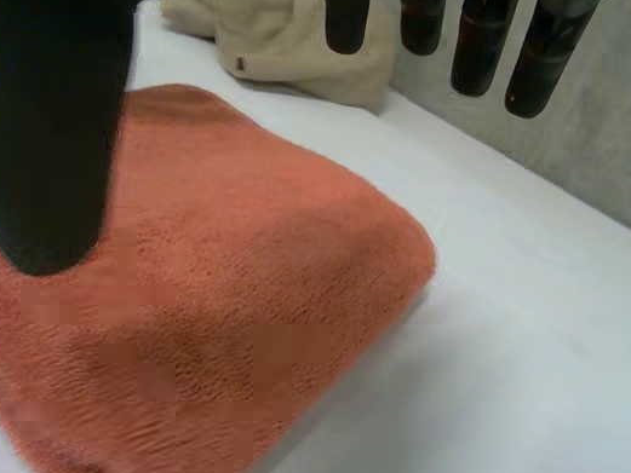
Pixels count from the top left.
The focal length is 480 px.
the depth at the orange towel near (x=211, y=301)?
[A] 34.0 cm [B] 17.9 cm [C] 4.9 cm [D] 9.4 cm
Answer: B
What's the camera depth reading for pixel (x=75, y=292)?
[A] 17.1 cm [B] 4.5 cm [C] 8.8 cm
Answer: A
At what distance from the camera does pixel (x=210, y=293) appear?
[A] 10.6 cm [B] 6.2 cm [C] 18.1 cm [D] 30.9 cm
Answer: C
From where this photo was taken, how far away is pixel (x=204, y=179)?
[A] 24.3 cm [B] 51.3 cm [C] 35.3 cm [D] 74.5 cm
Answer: A
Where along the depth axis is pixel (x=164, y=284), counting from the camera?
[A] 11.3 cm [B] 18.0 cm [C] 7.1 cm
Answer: B
